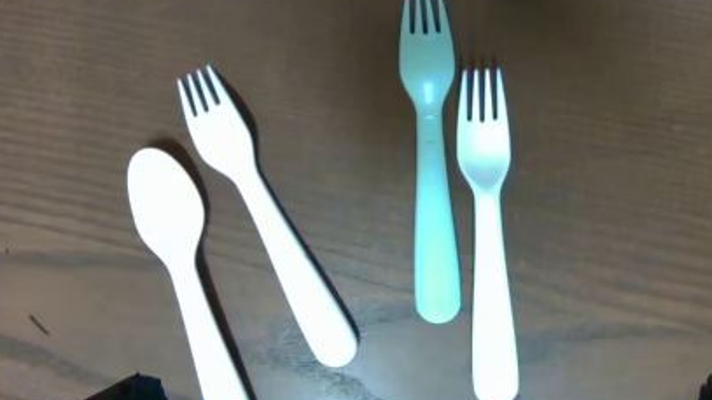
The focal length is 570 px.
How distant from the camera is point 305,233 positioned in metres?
0.283

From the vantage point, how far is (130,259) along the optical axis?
294mm

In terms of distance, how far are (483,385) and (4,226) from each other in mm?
248

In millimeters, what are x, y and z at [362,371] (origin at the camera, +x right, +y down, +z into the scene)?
(4, 84, 280)

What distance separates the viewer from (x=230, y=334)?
28.8 centimetres

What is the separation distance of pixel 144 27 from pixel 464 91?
0.159m

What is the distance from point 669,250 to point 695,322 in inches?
1.50

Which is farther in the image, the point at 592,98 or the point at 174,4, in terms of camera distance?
the point at 174,4

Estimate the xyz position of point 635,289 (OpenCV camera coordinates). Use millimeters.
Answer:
(138, 44, 264)

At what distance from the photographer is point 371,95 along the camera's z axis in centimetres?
27.9

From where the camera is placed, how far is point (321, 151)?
0.925ft

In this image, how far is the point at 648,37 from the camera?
26.3cm

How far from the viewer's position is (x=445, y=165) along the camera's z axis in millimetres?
274

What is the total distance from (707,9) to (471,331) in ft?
0.645

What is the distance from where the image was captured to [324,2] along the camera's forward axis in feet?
0.924

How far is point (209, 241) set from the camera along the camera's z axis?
0.289 m

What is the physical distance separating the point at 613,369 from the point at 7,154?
1.038ft

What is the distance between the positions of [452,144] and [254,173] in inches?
3.80

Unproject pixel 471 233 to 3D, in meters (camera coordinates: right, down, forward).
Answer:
(0.057, 0.016, 0.273)

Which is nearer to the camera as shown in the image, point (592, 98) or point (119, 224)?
point (592, 98)
